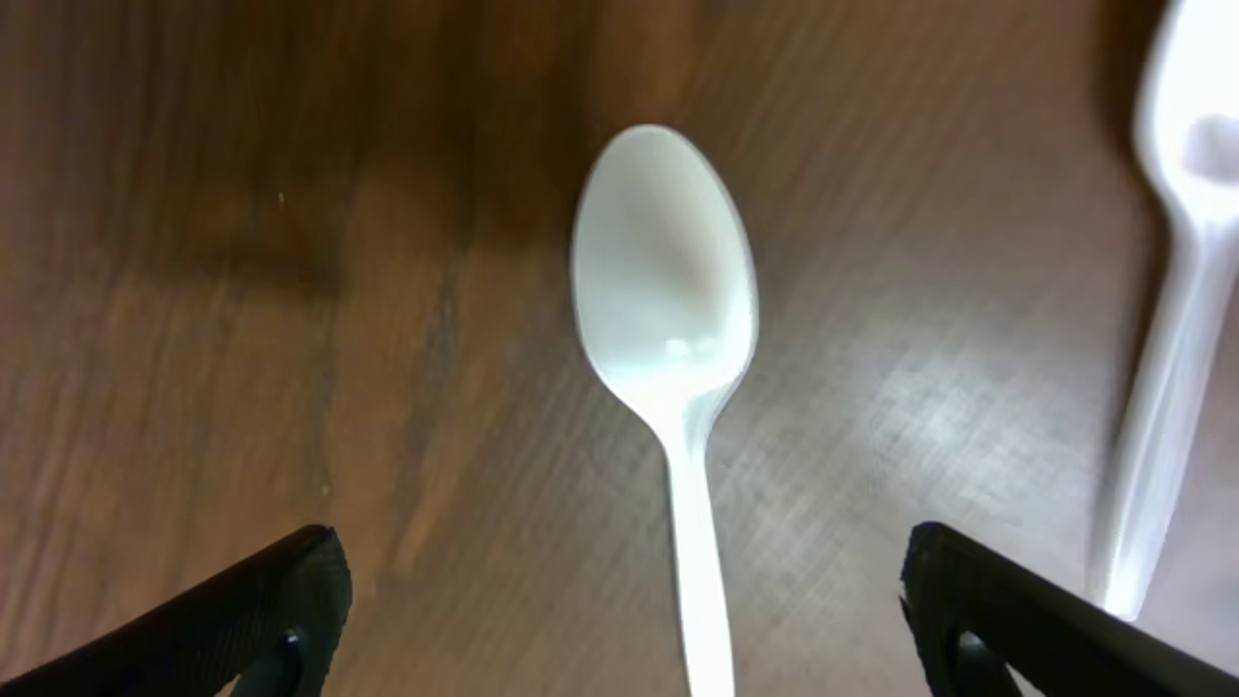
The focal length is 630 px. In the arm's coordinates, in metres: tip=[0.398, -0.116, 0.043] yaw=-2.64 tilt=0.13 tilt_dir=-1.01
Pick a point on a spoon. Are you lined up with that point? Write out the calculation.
Spoon: pixel (664, 287)
Where the gripper would land: (616, 428)
Gap right in the picture ≈ 0.010 m
Gap up in the picture ≈ 0.035 m
Picture right, in the arm's axes = (cos(yaw), sin(yaw)) = (cos(-2.64), sin(-2.64)) = (-0.877, -0.481)
Picture up, in the arm's axes = (-sin(yaw), cos(yaw)) = (0.481, -0.877)
Move = gap right * picture right + gap up * picture up = 0.010 * (-0.877, -0.481) + 0.035 * (0.481, -0.877) = (0.008, -0.036) m
New position = tip + move = (0.398, -0.116) + (0.008, -0.036) = (0.406, -0.152) m
Length of the move = sqrt(0.008^2 + (-0.036)^2) = 0.037 m
Lined up (within 0.02 m)? 0.037 >= 0.02, so no
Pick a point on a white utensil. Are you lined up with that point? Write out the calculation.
White utensil: pixel (1189, 99)
Where the gripper would land: (616, 428)
Gap right in the picture ≈ 0.107 m
Gap up in the picture ≈ 0.071 m
Picture right, in the arm's axes = (cos(yaw), sin(yaw)) = (cos(-2.64), sin(-2.64)) = (-0.877, -0.481)
Picture up, in the arm's axes = (-sin(yaw), cos(yaw)) = (0.481, -0.877)
Move = gap right * picture right + gap up * picture up = 0.107 * (-0.877, -0.481) + 0.071 * (0.481, -0.877) = (-0.060, -0.114) m
New position = tip + move = (0.398, -0.116) + (-0.060, -0.114) = (0.338, -0.230) m
Length of the move = sqrt((-0.060)^2 + (-0.114)^2) = 0.129 m
Lined up (within 0.02 m)? 0.129 >= 0.02, so no
